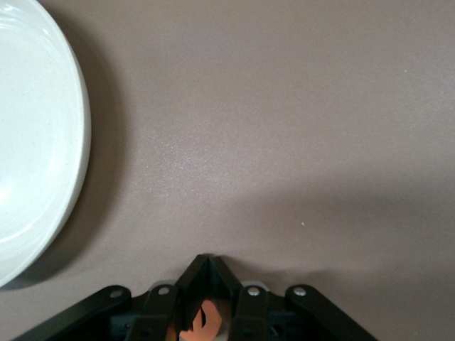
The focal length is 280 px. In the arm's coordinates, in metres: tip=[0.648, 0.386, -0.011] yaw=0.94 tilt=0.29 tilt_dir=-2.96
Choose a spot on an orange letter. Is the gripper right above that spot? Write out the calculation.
Orange letter: at (206, 320)
Spot straight below the gripper: (211, 271)
Error right in the image ≈ 0.018 m
Error up in the image ≈ 0.004 m
Image right, in the arm's axes = (cos(yaw), sin(yaw)) = (cos(0.94), sin(0.94)) = (0.590, 0.808)
Image up, in the arm's axes = (-sin(yaw), cos(yaw)) = (-0.808, 0.590)
Move = error right × image right + error up × image up = 0.018 × (0.590, 0.808) + 0.004 × (-0.808, 0.590) = (0.007, 0.017) m
Goal = tip + move = (0.648, 0.386) + (0.007, 0.017) = (0.655, 0.403) m
Distance to move = √(0.007² + 0.017²) = 0.018 m
Lined up (within 0.02 m)? 0.018 < 0.02, so yes
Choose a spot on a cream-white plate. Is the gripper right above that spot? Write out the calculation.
Cream-white plate: at (35, 141)
Spot straight below the gripper: (211, 271)
Error right in the image ≈ -0.113 m
Error up in the image ≈ 0.082 m
Image right, in the arm's axes = (cos(yaw), sin(yaw)) = (cos(0.94), sin(0.94)) = (0.590, 0.808)
Image up, in the arm's axes = (-sin(yaw), cos(yaw)) = (-0.808, 0.590)
Move = error right × image right + error up × image up = -0.113 × (0.590, 0.808) + 0.082 × (-0.808, 0.590) = (-0.133, -0.043) m
Goal = tip + move = (0.648, 0.386) + (-0.133, -0.043) = (0.515, 0.343) m
Distance to move = √((-0.133)² + (-0.043)²) = 0.140 m
Lined up (within 0.02 m)? 0.140 ≥ 0.02, so no
